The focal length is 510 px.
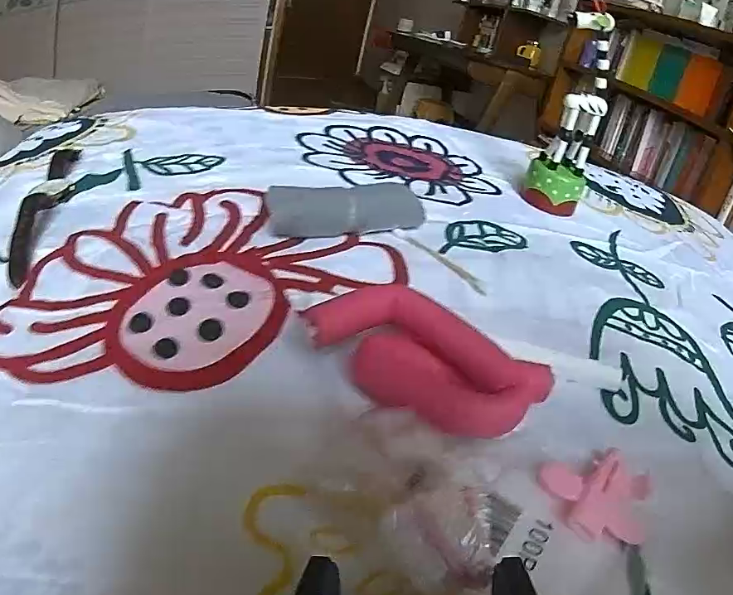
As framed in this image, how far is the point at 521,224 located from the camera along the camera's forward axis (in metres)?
0.329

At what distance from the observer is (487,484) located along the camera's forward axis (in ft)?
0.495

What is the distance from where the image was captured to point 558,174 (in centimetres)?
35.4

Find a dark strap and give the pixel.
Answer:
(36, 220)

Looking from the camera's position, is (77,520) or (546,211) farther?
(546,211)

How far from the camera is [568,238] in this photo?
0.330 m

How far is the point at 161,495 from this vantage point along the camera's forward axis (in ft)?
0.433

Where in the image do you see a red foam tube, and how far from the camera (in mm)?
(442,369), 169 mm

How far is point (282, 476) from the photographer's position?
143 millimetres

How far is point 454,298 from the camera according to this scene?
0.773 ft

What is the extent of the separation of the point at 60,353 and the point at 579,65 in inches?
70.65

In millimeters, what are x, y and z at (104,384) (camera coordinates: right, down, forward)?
(-93, 25, 163)

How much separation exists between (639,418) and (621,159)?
1464 mm

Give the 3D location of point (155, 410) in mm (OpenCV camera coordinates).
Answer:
(-71, 34, 157)

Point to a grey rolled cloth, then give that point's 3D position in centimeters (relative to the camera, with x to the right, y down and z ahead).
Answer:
[347,209], at (-1.0, -4.6, 26.1)

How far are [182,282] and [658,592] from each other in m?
0.221

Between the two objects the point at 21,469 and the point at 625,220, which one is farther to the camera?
the point at 625,220

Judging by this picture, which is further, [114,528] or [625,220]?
[625,220]

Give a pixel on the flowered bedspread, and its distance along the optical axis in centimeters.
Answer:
[85,485], 13.0 centimeters

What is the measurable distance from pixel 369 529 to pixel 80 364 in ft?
0.401

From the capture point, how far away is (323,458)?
0.151 m
